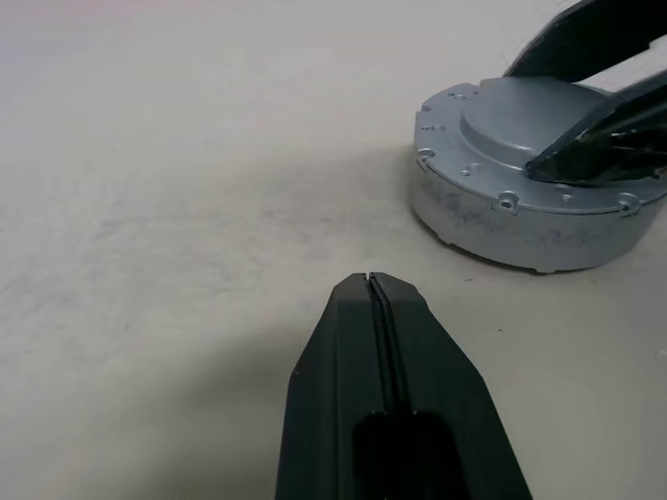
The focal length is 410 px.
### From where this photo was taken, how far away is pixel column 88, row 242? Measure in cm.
~16.2 cm

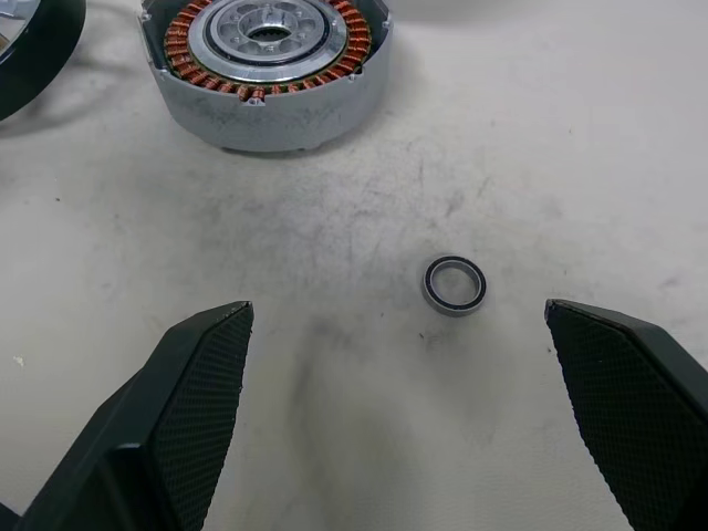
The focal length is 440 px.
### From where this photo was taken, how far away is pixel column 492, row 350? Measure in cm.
~12.7 cm

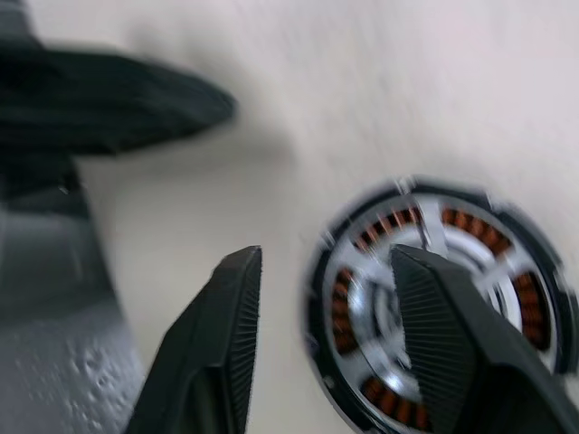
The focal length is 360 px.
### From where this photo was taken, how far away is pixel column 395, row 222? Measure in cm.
~13.5 cm

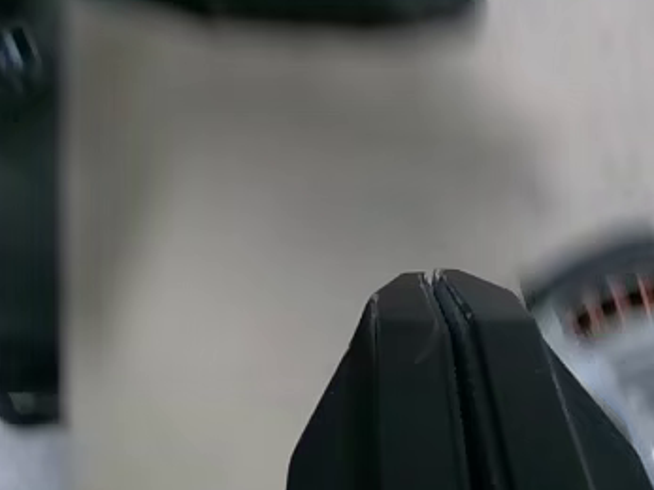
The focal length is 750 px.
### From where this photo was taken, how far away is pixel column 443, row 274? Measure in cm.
~9.5 cm

